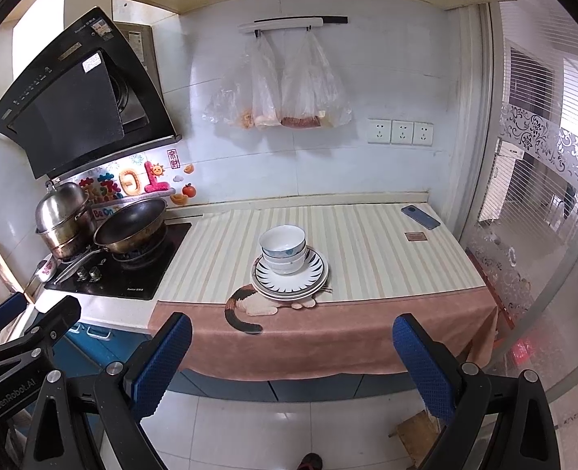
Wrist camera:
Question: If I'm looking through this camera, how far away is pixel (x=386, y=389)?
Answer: roughly 88.9 cm

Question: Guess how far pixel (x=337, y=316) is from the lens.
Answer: roughly 56.1 cm

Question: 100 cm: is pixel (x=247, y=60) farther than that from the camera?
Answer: no

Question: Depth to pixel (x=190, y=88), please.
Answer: roughly 70.5 cm

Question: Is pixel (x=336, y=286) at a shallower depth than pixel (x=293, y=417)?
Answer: yes

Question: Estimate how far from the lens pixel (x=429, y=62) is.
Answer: roughly 60.8 cm

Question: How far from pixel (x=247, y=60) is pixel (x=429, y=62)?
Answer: roughly 61.6 cm

